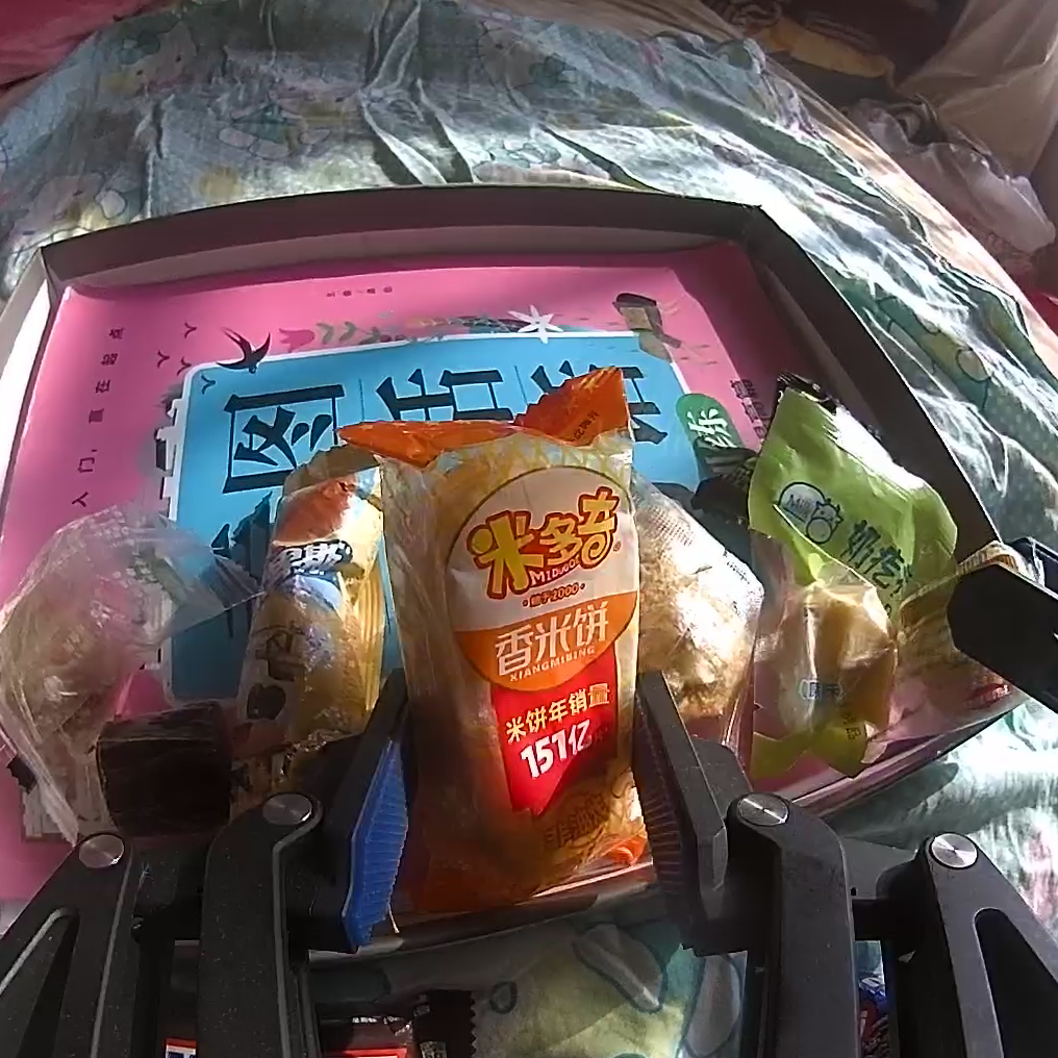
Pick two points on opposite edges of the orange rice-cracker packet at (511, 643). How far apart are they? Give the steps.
True size: about 3.9 cm
Edges: (403, 658), (637, 626)
Size in the image = sqrt((637 - 403)^2 + (658 - 626)^2) = 236 px
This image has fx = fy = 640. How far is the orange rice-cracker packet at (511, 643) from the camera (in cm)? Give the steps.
Distance from the camera = focal length * true size / size in the image = 640 * 3.9 / 236 = 10.6 cm
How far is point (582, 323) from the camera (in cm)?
22.6
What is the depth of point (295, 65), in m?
0.345
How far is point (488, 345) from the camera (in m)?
0.212
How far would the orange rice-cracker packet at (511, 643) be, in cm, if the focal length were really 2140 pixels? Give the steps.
Distance from the camera = focal length * true size / size in the image = 2140 * 3.9 / 236 = 35.4 cm
